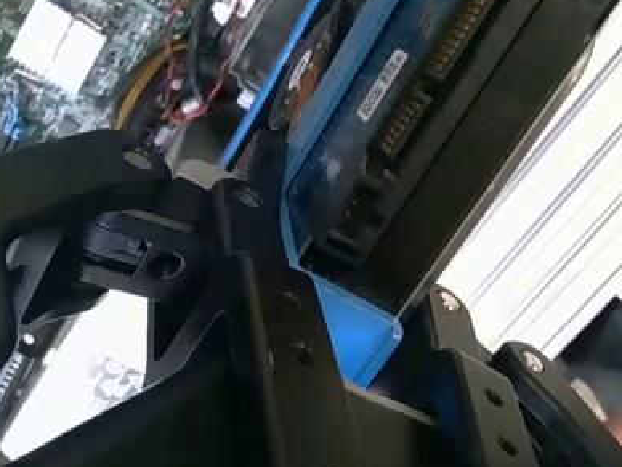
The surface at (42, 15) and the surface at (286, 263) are 13 inches apart.
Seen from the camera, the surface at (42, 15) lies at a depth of 14 inches.
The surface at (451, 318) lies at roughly 5 inches from the camera.
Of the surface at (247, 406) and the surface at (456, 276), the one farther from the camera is the surface at (456, 276).
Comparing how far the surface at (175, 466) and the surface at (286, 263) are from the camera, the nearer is the surface at (175, 466).
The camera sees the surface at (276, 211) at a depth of 5 inches.
